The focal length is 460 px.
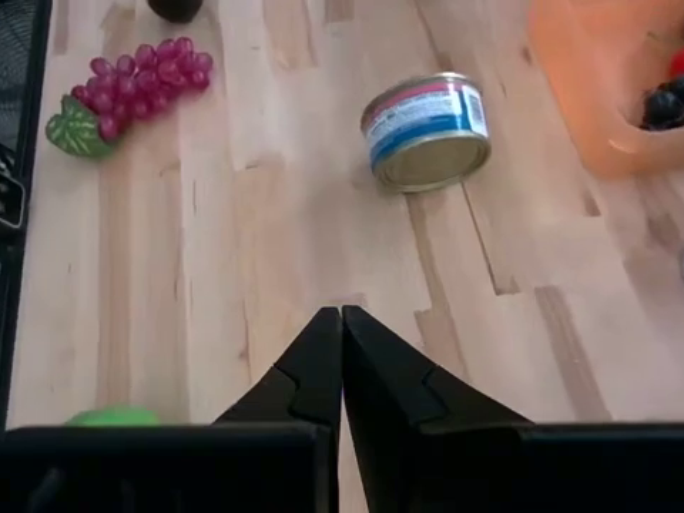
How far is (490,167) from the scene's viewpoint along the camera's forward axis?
1.202 feet

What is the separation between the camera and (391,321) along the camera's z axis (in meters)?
0.328

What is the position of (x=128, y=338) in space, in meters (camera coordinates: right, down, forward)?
(-0.160, 0.062, 0.336)

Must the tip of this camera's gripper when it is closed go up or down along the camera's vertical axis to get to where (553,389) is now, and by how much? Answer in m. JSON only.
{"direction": "down", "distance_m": 0.066}

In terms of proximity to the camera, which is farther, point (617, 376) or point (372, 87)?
point (372, 87)

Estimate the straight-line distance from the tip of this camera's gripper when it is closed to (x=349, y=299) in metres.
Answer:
0.226

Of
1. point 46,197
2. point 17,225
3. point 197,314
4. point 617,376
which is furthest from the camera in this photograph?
point 46,197

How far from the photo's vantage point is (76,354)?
0.335 meters

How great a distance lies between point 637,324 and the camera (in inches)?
12.43

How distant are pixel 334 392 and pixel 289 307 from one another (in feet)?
0.893

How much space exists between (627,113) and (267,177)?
283 millimetres

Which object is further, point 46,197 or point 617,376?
point 46,197

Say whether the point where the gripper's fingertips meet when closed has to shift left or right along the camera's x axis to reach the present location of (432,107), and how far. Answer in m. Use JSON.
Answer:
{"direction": "right", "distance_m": 0.054}

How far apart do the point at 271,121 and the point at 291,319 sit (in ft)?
0.579

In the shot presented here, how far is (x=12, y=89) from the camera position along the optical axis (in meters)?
1.045

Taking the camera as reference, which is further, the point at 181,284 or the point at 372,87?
the point at 372,87

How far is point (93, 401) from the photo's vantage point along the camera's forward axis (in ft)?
1.054

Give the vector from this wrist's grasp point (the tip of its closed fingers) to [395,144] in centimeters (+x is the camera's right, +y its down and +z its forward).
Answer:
(3.2, -8.9, 19.0)

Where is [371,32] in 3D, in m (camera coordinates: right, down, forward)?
(0.026, -0.205, 0.427)

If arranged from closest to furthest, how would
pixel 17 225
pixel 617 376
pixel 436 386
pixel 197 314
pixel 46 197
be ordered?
pixel 436 386
pixel 617 376
pixel 197 314
pixel 17 225
pixel 46 197

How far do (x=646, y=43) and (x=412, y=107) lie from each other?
239mm

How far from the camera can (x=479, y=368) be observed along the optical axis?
313mm

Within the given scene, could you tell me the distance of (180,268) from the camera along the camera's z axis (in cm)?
35.4

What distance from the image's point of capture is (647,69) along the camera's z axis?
38.5 cm

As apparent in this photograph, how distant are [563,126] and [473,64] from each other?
91mm

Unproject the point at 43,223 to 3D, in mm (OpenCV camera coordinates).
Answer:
(-258, -29, 379)

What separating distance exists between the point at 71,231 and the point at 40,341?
0.306 ft
